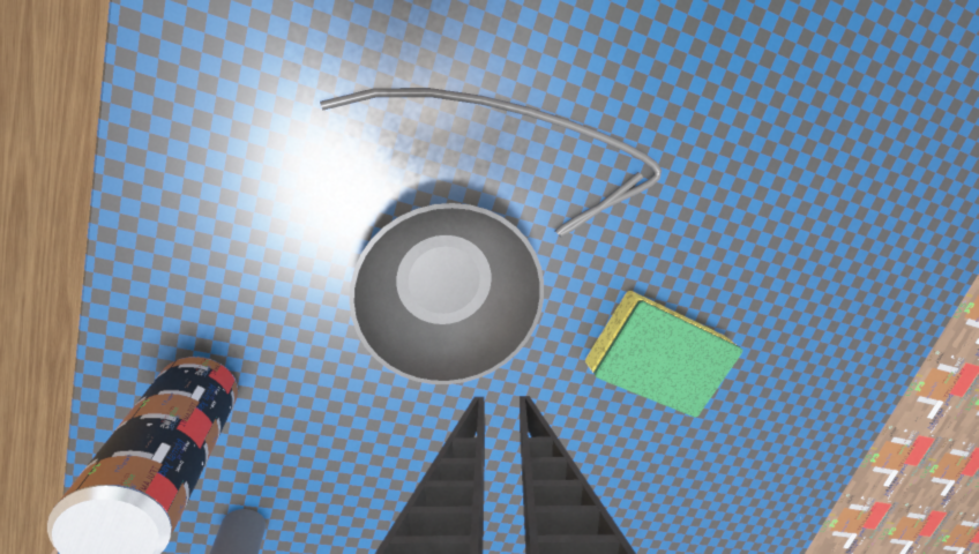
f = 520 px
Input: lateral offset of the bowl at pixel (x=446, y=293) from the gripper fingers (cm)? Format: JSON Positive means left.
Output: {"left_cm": 3.7}
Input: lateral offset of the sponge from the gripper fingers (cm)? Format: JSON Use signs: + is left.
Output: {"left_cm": -12.9}
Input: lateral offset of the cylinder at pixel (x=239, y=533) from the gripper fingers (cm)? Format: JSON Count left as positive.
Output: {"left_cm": 19.4}
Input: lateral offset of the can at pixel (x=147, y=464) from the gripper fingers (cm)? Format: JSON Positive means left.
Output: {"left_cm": 17.8}
